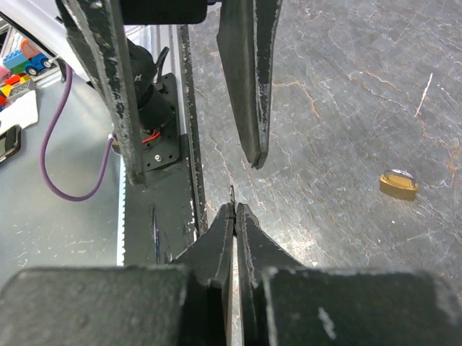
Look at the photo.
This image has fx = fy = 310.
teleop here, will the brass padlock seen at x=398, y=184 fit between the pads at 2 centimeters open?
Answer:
no
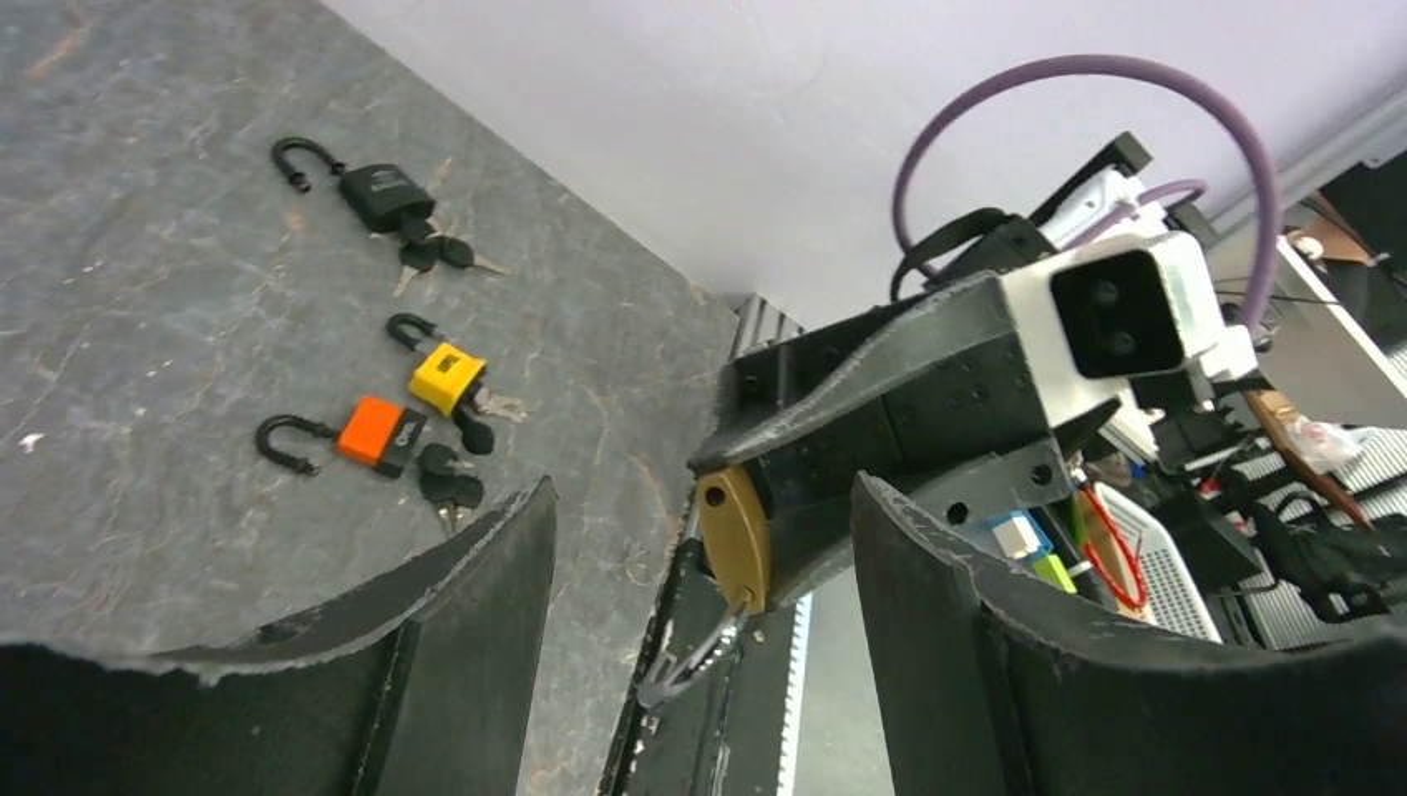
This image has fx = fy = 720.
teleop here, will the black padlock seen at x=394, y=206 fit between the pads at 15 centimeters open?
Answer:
yes
